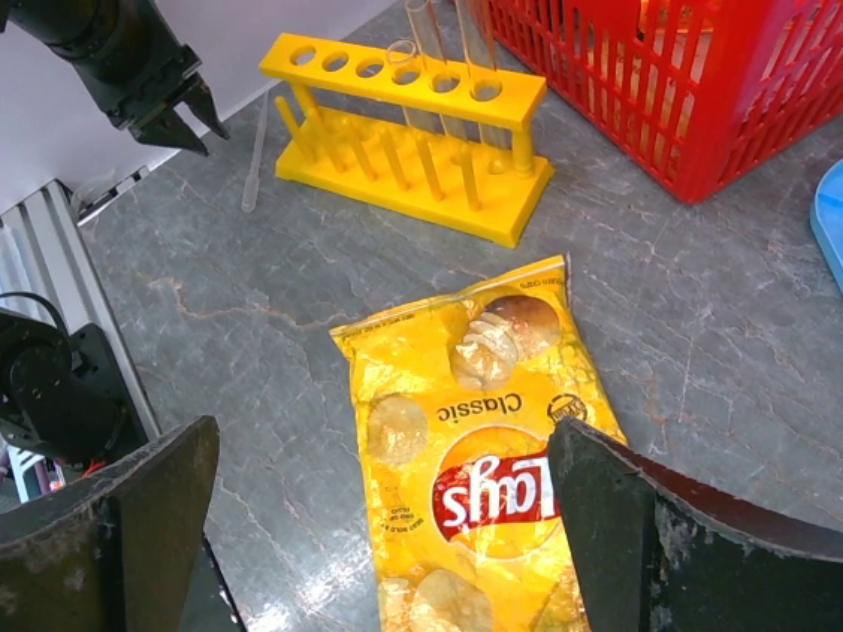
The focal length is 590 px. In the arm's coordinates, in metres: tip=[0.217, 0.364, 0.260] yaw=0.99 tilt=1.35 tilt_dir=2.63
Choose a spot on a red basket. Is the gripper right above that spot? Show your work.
Red basket: at (701, 85)
Where the gripper would land: (486, 554)
Gap right in the picture ≈ 0.147 m
Gap up in the picture ≈ 0.220 m
Picture right, in the arm's axes = (cos(yaw), sin(yaw)) = (cos(0.99), sin(0.99)) = (0.549, 0.836)
Picture up, in the arm's axes = (-sin(yaw), cos(yaw)) = (-0.836, 0.549)
Move = gap right * picture right + gap up * picture up = 0.147 * (0.549, 0.836) + 0.220 * (-0.836, 0.549) = (-0.103, 0.244) m
Target = tip + move = (0.217, 0.364) + (-0.103, 0.244) = (0.114, 0.608) m
Length of the move = sqrt((-0.103)^2 + 0.244^2) = 0.265 m
Lined up (within 0.02 m)? 0.265 >= 0.02, so no
